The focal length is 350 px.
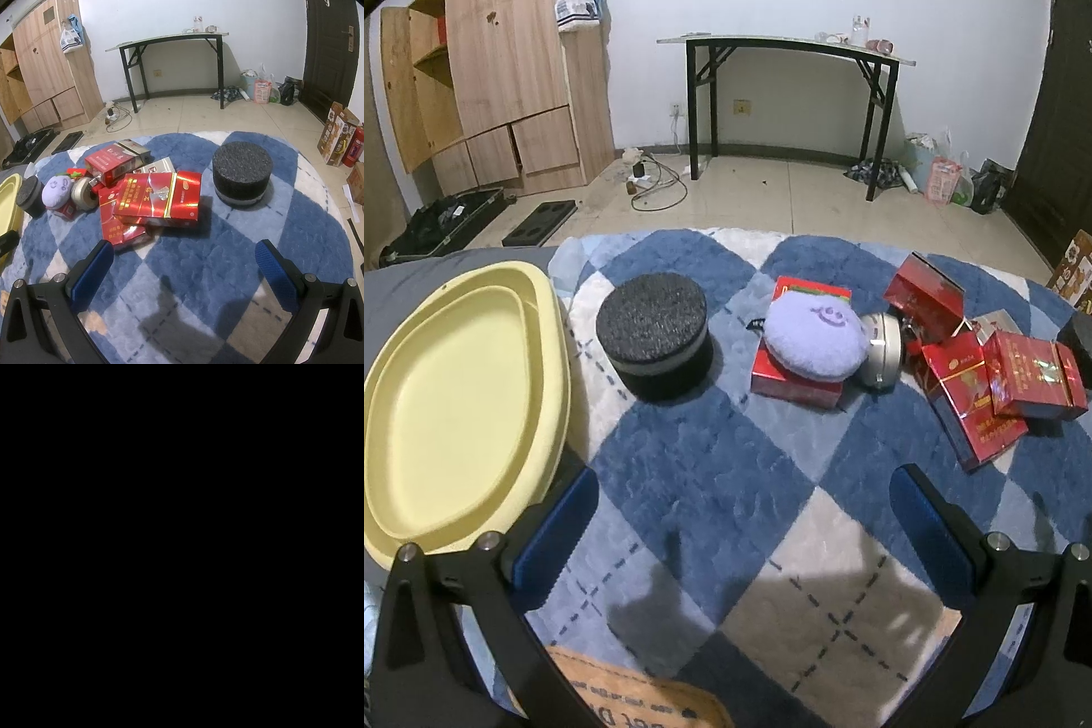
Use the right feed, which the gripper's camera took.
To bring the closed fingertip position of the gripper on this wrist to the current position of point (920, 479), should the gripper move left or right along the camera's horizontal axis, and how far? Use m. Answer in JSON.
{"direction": "right", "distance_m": 0.054}

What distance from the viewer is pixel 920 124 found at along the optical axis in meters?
1.25

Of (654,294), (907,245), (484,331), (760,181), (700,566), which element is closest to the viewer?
(700,566)

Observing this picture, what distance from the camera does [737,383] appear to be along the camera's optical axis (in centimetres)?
21.5

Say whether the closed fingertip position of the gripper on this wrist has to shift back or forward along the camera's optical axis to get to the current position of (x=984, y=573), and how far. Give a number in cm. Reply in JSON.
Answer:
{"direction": "back", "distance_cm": 8.0}

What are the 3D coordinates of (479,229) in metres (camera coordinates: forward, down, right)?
(1.269, -0.660, -1.228)

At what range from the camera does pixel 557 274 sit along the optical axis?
26.1 centimetres

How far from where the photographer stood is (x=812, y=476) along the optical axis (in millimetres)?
180

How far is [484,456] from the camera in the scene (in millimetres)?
194

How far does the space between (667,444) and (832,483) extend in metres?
0.10

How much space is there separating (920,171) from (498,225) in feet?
6.83

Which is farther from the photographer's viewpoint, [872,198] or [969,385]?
[872,198]

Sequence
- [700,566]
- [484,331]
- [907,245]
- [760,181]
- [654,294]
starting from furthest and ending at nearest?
[760,181] → [907,245] → [484,331] → [654,294] → [700,566]

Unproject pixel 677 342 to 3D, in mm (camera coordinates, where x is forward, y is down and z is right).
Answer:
(181, -12, -27)

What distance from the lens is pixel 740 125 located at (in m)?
1.50

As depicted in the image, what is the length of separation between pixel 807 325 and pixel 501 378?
228 mm

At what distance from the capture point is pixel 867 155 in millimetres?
1482

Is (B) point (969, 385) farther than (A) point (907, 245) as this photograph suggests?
No

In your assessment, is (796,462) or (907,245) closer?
(796,462)

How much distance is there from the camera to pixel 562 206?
1.26 meters

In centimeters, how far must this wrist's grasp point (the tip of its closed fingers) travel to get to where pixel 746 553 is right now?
7.0

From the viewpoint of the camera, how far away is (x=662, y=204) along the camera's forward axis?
128.6 cm

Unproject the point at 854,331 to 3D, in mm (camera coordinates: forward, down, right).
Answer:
(175, -17, 67)

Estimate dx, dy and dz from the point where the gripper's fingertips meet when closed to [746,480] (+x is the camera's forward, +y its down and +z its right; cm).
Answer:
(5.1, 2.9, 0.6)

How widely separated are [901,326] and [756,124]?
5.847 ft

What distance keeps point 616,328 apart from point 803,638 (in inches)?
7.77

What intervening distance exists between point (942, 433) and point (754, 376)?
129mm
